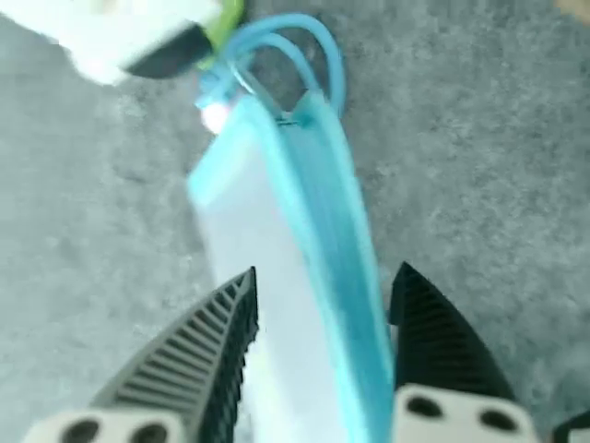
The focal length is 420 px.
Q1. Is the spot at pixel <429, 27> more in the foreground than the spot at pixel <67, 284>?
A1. Yep.

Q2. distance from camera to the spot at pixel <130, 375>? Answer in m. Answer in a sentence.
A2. The estimated depth of the spot at pixel <130, 375> from the camera is 0.087 m.

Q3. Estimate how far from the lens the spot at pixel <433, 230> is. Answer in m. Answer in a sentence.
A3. The spot at pixel <433, 230> lies at roughly 0.174 m from the camera.

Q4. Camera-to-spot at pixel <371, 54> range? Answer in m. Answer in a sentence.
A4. Looking through the camera, the spot at pixel <371, 54> is about 0.177 m away.

